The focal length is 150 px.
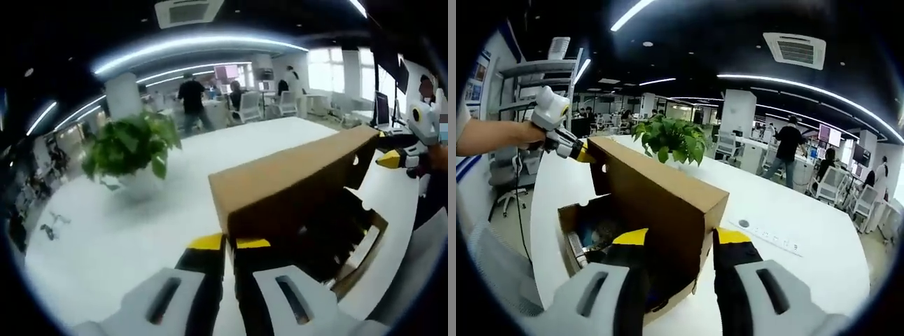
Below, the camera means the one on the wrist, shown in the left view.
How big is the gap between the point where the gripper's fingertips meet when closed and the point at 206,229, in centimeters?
25.0

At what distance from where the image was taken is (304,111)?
3644 mm

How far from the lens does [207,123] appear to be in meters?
2.85

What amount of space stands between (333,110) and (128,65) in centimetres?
674.5

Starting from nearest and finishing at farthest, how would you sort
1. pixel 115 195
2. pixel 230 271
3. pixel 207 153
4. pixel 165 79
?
pixel 230 271, pixel 115 195, pixel 207 153, pixel 165 79

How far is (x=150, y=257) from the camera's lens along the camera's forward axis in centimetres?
27.2

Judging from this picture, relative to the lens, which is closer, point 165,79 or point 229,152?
point 229,152

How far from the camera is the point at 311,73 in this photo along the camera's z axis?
12.832 ft

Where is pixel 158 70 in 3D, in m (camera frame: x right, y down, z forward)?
(-2.590, -3.504, 4.127)

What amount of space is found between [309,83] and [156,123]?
18.454 feet

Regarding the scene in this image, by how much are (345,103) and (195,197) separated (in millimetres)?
5006

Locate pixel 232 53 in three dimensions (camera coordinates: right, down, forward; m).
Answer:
(0.102, -4.334, 4.455)

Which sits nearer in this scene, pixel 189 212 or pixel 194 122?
pixel 189 212

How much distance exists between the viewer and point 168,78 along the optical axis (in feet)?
14.39

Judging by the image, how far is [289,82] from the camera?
3001mm

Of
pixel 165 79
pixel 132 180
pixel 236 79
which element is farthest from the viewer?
pixel 165 79

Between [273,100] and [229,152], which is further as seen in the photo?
[273,100]

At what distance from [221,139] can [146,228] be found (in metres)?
0.65

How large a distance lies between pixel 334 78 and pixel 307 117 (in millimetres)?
1784

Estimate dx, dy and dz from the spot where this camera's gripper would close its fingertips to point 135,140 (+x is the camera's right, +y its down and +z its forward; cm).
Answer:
(-23.1, -11.5, 18.7)

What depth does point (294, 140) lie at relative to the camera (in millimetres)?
741

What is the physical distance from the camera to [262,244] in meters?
0.09

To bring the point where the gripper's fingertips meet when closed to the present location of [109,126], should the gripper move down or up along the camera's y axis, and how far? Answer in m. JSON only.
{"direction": "up", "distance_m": 0.170}

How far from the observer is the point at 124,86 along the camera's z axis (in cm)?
364.7

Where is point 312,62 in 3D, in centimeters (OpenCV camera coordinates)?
(297.9, -370.3, 364.9)

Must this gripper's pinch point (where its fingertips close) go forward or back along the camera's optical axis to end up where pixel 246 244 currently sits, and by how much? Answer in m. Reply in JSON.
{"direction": "back", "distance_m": 0.037}

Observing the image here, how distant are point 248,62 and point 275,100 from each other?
3.04m
